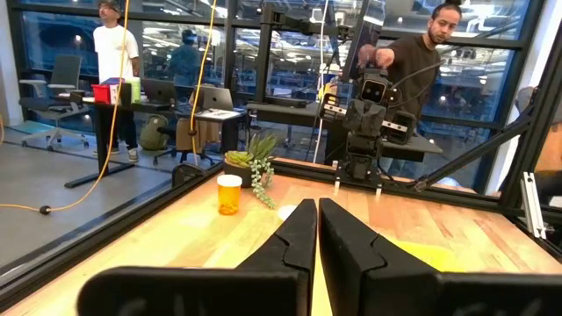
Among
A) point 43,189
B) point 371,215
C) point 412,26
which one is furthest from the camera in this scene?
point 43,189

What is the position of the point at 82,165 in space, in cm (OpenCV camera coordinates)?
(-220.9, 4.8, 310.4)

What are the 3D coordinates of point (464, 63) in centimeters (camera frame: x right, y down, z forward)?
(170.7, -91.8, 265.4)

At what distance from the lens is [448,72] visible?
270.2cm

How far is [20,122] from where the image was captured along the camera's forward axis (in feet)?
12.352

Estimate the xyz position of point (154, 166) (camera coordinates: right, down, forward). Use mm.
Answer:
(-1525, 62, 3338)

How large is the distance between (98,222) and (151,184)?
0.787 meters

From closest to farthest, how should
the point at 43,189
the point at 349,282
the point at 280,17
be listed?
the point at 349,282 → the point at 280,17 → the point at 43,189

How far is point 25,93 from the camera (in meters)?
3.720

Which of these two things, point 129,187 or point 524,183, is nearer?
point 524,183

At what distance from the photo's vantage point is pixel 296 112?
3.781 ft

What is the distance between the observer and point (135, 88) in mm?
2260

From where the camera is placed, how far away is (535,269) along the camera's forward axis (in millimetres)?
473

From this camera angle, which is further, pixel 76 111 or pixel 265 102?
pixel 76 111

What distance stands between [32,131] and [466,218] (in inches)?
186.32

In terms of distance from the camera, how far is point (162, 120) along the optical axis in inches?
140.48

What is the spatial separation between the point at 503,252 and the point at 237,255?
1.583ft

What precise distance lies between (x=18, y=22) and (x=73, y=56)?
93.3cm

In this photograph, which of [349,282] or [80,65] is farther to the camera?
[80,65]

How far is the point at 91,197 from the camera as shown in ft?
7.958

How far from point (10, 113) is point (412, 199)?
16.184ft

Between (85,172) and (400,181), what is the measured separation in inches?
125.44

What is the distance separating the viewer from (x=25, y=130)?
3630mm
